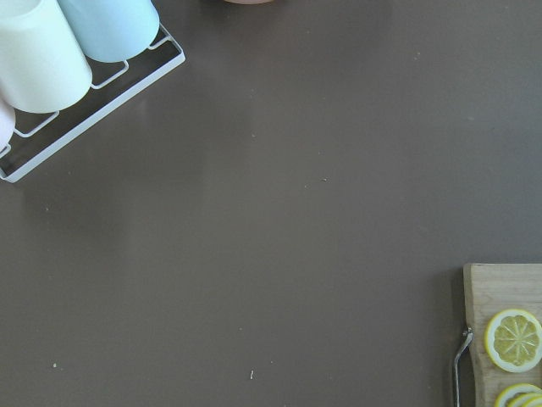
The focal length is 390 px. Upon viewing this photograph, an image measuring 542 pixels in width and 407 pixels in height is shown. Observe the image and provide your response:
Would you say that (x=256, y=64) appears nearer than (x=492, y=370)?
No

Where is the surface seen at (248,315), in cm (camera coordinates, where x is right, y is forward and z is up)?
(-2.3, 38.9, -10.8)

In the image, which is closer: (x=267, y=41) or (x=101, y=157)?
(x=101, y=157)

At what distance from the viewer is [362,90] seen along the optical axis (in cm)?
43.7

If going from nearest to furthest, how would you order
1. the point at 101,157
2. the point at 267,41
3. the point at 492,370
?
the point at 492,370 → the point at 101,157 → the point at 267,41

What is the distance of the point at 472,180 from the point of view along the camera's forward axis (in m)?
0.42

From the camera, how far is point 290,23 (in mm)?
449

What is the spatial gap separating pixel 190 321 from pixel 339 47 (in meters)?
0.34

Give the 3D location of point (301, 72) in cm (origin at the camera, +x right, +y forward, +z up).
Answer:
(3.4, 43.9, 14.8)

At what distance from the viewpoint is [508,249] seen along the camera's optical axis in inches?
16.18

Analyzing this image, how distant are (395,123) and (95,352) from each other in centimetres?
38.6

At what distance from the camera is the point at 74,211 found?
1.317 feet

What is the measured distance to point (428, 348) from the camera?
0.39 metres

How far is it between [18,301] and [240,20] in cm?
37.6

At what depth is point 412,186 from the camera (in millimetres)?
419

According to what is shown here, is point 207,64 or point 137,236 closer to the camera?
point 137,236

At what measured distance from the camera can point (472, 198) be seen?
1.376 feet

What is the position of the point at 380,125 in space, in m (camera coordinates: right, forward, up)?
(0.119, 0.430, 0.087)

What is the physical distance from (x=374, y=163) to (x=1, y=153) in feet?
1.27

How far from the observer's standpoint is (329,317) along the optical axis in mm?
391

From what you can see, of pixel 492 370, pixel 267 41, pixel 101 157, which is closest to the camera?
pixel 492 370

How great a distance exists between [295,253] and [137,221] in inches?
6.45

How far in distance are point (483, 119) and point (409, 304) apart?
222mm
